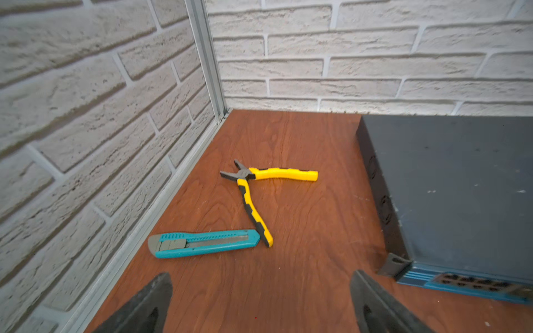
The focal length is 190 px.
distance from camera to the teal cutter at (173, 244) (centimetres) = 26.1
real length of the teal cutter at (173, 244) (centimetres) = 15.7
